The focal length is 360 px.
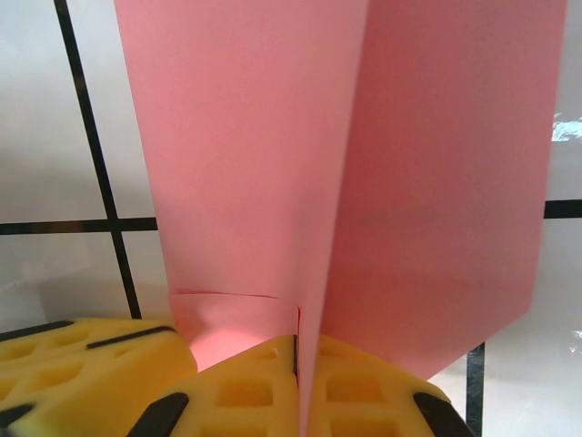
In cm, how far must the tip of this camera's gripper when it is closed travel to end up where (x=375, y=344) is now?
2.0

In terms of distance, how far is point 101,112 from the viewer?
0.098 m

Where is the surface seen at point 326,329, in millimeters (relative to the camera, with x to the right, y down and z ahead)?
(10, 28, 94)

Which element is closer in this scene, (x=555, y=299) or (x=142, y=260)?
(x=555, y=299)

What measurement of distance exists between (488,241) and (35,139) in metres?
0.127

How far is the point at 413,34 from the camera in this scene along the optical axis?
7.2cm

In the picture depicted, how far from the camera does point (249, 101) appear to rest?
0.085m

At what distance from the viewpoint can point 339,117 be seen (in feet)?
0.263

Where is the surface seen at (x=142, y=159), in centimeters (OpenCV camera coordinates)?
(-4.1, -1.7, 9.9)

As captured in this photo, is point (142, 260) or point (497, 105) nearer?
point (497, 105)

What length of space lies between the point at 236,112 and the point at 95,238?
6.2 centimetres

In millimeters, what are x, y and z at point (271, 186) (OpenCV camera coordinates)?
(-5, -9, 89)

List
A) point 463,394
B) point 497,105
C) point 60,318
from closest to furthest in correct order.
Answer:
point 497,105 → point 463,394 → point 60,318

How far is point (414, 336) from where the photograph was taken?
0.089 meters

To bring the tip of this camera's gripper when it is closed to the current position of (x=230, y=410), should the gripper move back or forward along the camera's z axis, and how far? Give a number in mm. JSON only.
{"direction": "back", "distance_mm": 34}

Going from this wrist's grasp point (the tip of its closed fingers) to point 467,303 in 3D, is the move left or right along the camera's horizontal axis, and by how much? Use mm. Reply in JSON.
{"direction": "right", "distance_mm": 39}

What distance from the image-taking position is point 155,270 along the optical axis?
10.9 centimetres

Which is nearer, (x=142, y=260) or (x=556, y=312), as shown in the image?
(x=556, y=312)

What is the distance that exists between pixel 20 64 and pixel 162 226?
0.061m

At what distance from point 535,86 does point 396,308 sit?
2.18 inches

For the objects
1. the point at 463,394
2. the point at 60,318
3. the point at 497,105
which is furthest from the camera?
the point at 60,318

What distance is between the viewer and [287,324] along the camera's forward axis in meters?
0.098

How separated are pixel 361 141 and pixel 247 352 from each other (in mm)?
53

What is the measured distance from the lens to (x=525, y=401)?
8.9cm

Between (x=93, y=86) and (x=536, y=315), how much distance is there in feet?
0.414

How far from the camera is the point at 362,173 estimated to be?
0.269ft

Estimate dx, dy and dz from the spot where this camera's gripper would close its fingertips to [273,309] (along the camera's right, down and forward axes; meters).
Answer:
(-0.007, -0.011, 0.005)
